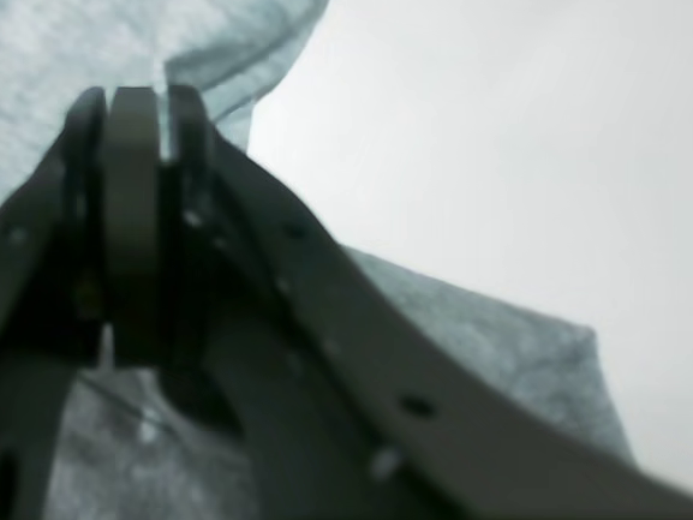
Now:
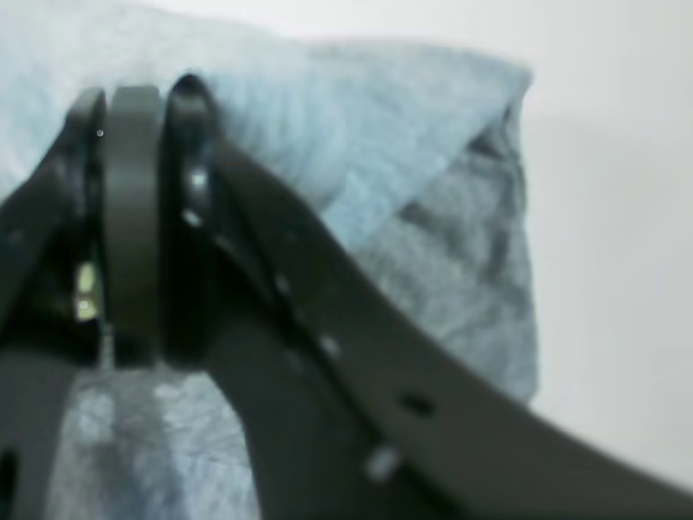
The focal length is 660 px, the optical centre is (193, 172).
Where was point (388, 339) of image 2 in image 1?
on the gripper
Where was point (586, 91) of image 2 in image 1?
hidden
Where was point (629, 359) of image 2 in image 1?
out of view
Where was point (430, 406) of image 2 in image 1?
on the gripper
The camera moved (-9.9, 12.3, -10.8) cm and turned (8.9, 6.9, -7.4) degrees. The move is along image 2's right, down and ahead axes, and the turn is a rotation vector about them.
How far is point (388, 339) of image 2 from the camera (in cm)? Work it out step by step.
Same point in image 1: it moves with the camera, so can't triangulate
Estimated depth ≈ 6.6 cm
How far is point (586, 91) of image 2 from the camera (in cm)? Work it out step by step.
Same point in image 1: hidden, so can't triangulate
Estimated depth ≈ 24.8 cm
